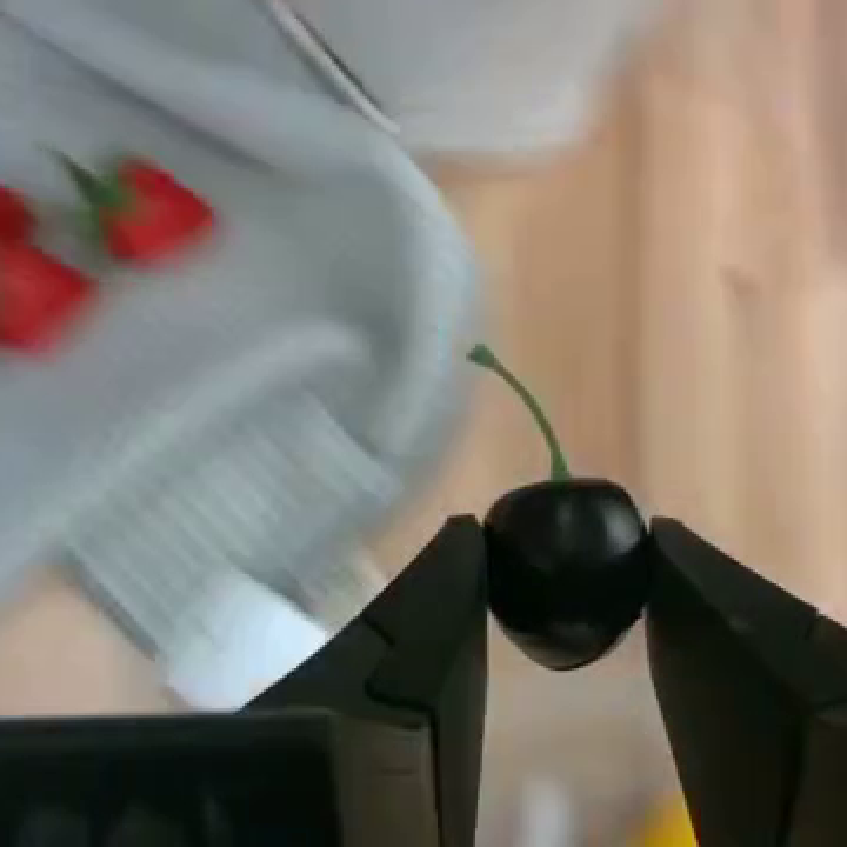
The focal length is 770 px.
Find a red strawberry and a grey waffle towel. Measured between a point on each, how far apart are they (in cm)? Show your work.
Red strawberry: pixel (154, 219), depth ≈ 23.0 cm
Grey waffle towel: pixel (187, 455), depth ≈ 22.1 cm
Gap in the image plane ≈ 7.2 cm
Depth gap = 23.0 − 22.1 = 0.9 cm
Distance = √(gap in the image plane² + depth gap²) = √(7.2² + 0.9²) = 7.3 cm
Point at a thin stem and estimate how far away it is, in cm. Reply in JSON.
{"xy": [478, 356], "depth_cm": 25.3}
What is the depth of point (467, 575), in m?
0.086
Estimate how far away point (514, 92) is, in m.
0.247
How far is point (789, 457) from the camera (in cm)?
28.2
